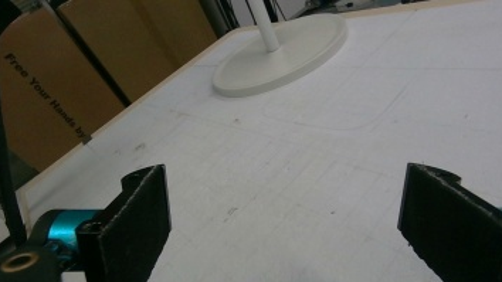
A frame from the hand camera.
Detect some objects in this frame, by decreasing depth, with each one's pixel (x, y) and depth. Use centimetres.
brown cardboard box: [139, 43]; 187.1 cm
white round stand: [304, 44]; 42.1 cm

